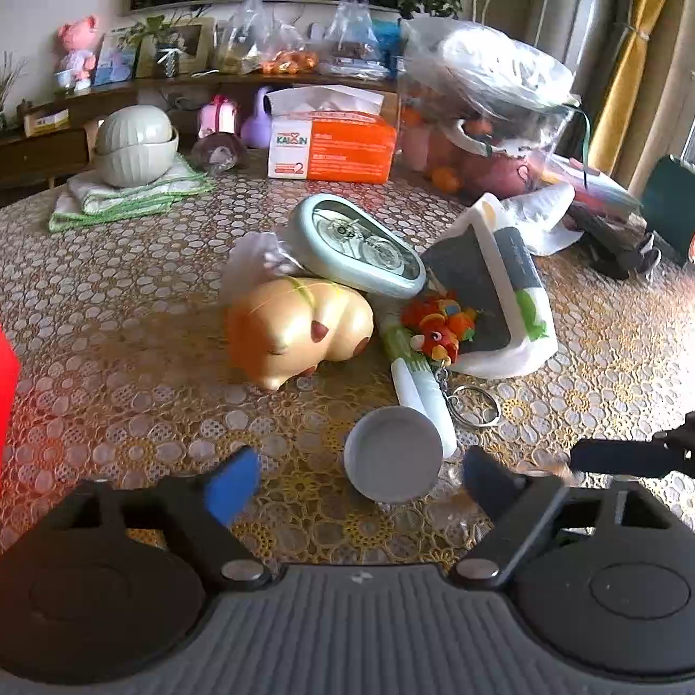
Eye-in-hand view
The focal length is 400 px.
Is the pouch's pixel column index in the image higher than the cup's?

Yes

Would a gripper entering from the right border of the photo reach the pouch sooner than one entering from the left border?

Yes

